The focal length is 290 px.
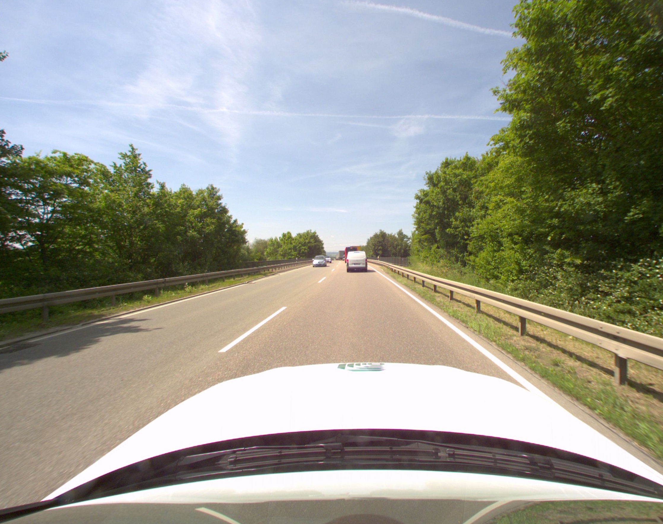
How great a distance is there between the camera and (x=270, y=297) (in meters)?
11.3

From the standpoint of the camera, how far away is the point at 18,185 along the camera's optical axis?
10.6m

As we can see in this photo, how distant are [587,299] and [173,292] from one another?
1527 cm

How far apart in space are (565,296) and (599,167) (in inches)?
124

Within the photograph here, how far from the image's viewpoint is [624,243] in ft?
19.4

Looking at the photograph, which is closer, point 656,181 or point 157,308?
point 656,181

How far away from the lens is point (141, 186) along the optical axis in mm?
16643

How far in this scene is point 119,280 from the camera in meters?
13.9

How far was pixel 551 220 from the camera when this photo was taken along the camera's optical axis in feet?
21.4

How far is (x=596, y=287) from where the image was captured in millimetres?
6495

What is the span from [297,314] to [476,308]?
4.61 m

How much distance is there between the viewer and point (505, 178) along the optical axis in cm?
954

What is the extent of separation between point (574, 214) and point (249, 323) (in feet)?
25.6

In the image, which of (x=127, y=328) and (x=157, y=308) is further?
(x=157, y=308)

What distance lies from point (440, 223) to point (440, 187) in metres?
4.91

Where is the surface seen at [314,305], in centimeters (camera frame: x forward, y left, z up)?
(902, 48, -131)

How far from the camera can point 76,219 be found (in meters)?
12.5

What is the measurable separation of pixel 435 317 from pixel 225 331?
4675 mm

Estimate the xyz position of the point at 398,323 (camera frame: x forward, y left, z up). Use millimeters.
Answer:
(6290, -1508, -1348)

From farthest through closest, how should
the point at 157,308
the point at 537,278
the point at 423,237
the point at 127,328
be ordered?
1. the point at 423,237
2. the point at 157,308
3. the point at 537,278
4. the point at 127,328

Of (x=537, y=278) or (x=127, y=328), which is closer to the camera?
(x=127, y=328)

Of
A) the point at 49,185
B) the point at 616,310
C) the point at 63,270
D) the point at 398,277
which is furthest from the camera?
the point at 398,277

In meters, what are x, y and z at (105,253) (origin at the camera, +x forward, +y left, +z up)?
(15.20, 10.95, 0.44)
